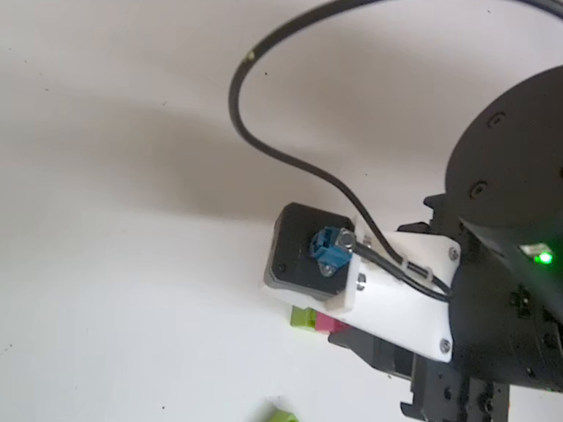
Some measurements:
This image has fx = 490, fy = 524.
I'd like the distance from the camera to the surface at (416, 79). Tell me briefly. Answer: Around 45.6 cm.
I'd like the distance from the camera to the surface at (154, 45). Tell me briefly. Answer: Around 32.3 cm.
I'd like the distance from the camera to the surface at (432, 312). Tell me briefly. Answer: Around 23.2 cm.
